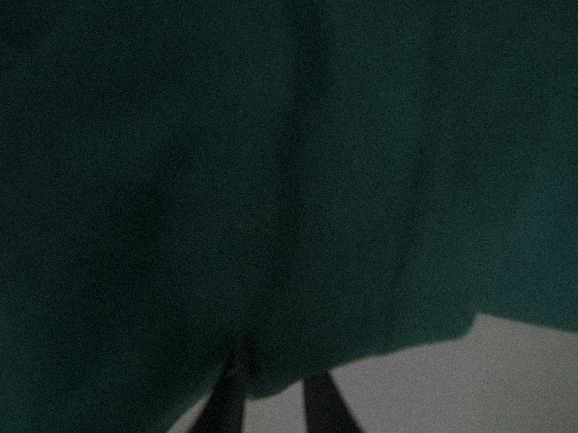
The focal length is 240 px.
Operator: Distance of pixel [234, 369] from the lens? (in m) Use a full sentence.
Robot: The z-distance from the camera to pixel [234, 369] is 0.071 meters.
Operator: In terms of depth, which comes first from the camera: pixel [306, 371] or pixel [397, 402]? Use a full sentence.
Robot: Comparing pixel [306, 371] with pixel [397, 402], the nearer to the camera is pixel [306, 371].
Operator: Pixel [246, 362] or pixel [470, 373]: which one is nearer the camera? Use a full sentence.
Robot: Pixel [246, 362] and pixel [470, 373] differ in depth, and the closer of them is pixel [246, 362].
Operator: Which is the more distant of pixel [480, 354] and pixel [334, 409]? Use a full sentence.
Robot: Between pixel [480, 354] and pixel [334, 409], the greater distance from the camera belongs to pixel [480, 354].
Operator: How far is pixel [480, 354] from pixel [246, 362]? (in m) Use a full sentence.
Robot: Between pixel [480, 354] and pixel [246, 362], the distance is 0.106 meters.
